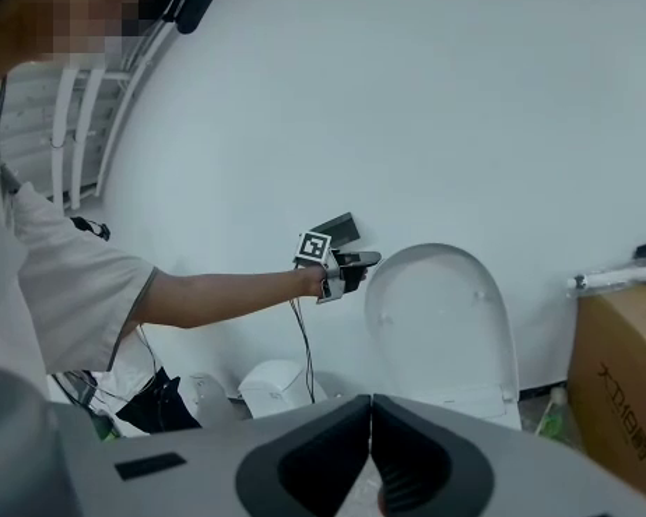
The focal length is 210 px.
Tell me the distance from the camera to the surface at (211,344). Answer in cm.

148.3

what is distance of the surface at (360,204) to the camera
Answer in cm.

70.4

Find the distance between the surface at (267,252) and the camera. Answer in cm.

94.8

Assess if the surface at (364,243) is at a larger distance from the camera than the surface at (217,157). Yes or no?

No.

